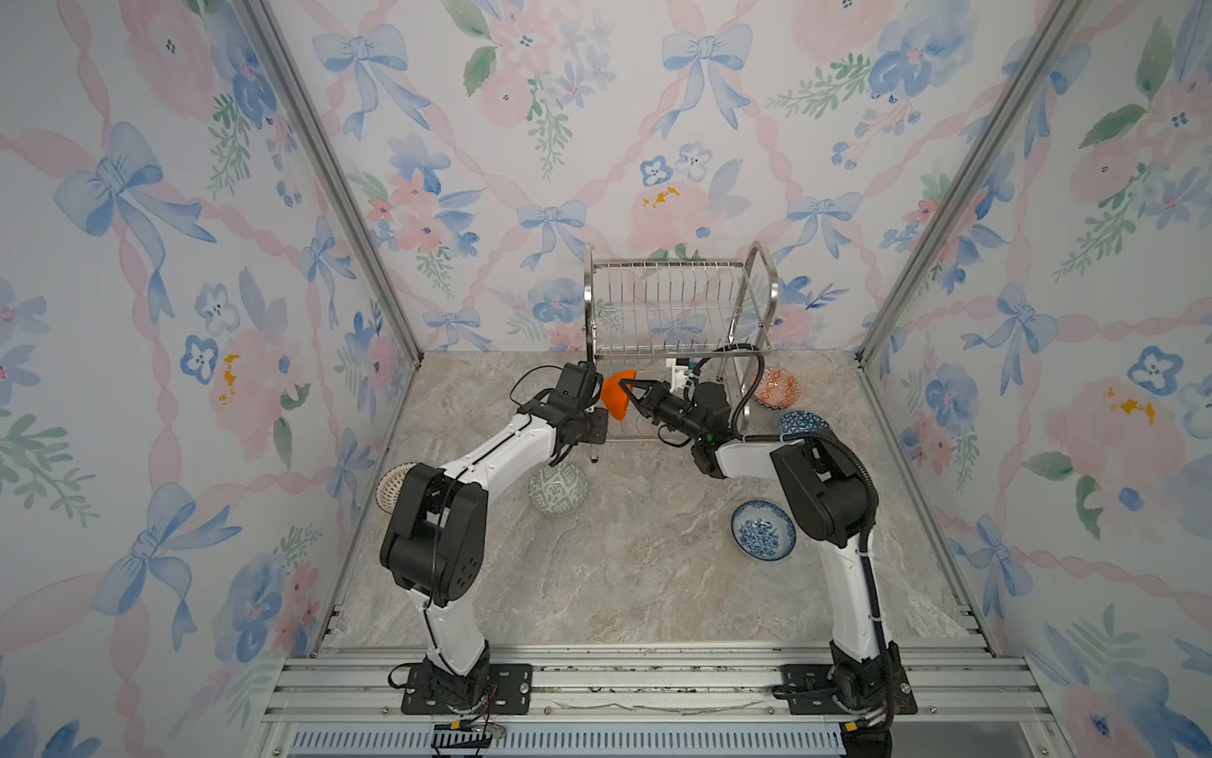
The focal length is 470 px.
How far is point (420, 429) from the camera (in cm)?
107.7
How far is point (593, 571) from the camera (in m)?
0.879
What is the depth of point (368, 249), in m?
0.990
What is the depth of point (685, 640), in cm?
80.8
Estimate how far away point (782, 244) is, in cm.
101.9
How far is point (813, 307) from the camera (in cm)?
115.3
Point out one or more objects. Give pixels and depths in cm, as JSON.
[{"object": "blue floral ceramic bowl", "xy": [762, 530], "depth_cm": 91.5}, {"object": "aluminium mounting rail frame", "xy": [582, 709], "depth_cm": 74.3}]
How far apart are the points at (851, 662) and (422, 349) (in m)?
1.142
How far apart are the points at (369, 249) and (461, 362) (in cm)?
33.3
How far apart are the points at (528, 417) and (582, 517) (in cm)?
36.5
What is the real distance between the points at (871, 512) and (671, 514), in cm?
41.6
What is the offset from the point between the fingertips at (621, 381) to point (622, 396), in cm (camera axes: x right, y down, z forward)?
0.1, 2.9, -1.2
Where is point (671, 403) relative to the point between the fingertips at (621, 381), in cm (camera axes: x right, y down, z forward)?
9.3, 4.4, -6.2
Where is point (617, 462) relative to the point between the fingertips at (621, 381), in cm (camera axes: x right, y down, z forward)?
-0.7, 17.2, 7.7
